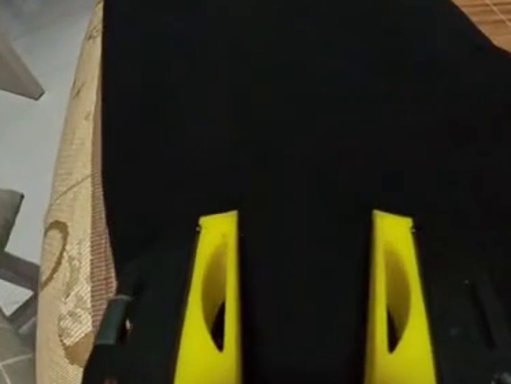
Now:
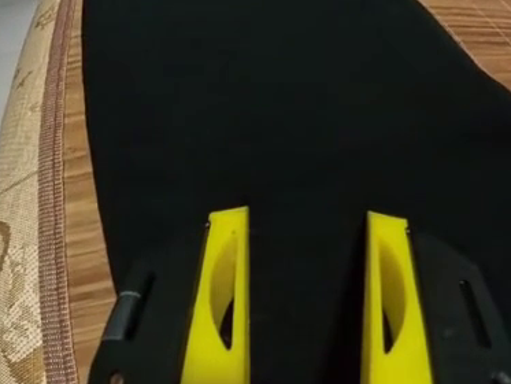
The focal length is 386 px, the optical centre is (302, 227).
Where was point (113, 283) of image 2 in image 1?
hidden
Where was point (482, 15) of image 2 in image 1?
out of view
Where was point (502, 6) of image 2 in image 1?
out of view
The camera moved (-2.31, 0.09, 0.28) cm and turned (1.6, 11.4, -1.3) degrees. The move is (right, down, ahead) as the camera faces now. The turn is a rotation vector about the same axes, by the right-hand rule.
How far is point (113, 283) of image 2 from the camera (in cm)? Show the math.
Match in image 1: hidden, so can't triangulate
Depth by eye ≈ 17.1 cm
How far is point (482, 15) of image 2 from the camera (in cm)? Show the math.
Match in image 1: out of view, so can't triangulate
Depth by eye ≈ 34.1 cm
